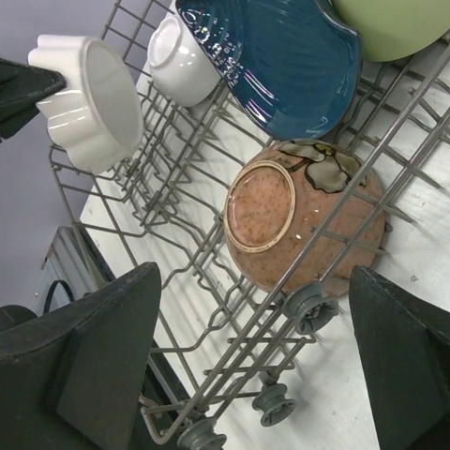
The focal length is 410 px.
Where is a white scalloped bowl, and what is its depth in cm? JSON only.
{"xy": [92, 112], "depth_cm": 36.1}
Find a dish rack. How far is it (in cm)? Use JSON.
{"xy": [158, 194], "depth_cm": 50.3}
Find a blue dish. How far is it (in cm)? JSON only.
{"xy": [280, 47], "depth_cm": 31.4}
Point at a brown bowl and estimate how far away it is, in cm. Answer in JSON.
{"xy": [291, 182], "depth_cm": 26.9}
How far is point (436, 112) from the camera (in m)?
0.288
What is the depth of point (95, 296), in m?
0.107
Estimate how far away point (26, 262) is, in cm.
71.7
